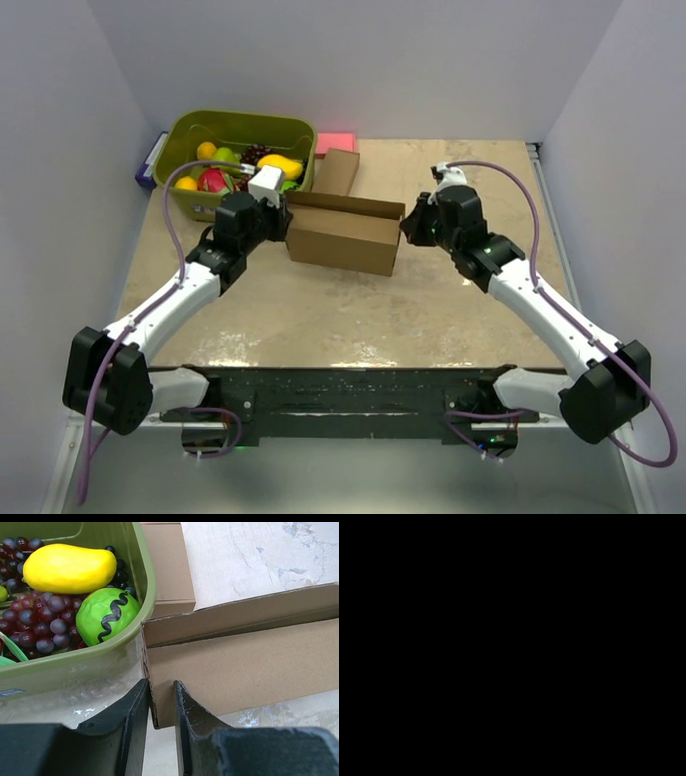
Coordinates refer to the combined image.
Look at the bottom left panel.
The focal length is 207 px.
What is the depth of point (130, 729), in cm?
8.4
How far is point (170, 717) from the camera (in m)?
0.145
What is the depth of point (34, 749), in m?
0.031
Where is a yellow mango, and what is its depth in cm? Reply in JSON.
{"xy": [69, 568], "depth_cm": 26.2}
